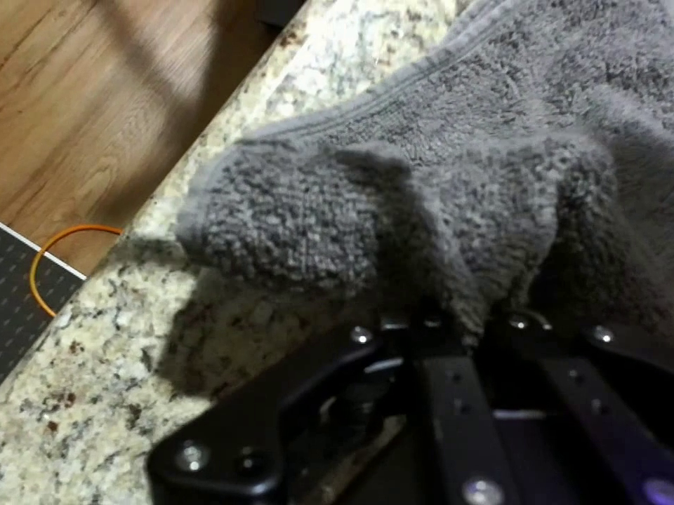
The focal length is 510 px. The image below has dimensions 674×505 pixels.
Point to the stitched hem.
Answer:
(369,102)

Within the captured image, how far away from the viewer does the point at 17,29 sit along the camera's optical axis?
99.4 centimetres

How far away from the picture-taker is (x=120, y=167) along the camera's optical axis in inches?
40.26

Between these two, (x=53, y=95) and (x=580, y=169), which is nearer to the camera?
(x=580, y=169)

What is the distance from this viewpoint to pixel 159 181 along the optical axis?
40.91 inches

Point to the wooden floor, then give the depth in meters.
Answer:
(33, 112), 0.992 meters

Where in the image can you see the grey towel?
[524, 98]

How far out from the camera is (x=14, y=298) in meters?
0.979

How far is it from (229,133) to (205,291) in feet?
0.231

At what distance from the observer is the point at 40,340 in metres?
0.211

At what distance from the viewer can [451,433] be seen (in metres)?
0.080

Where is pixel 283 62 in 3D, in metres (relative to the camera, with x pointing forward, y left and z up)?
(0.238, 0.024, 0.088)

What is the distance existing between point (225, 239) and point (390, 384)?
0.065 metres

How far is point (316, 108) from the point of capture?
0.789ft

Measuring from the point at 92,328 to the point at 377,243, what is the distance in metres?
0.132

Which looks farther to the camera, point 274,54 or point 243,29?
point 243,29

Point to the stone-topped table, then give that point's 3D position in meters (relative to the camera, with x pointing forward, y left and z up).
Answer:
(96, 379), at (0.212, 0.097, -0.051)

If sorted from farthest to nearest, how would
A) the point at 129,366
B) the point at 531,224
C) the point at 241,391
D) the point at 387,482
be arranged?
the point at 129,366 > the point at 531,224 > the point at 241,391 > the point at 387,482

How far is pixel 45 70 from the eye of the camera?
0.999 meters

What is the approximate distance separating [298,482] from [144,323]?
14.4 cm

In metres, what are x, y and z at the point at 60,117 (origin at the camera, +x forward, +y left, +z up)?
(1.001, 0.522, 0.256)
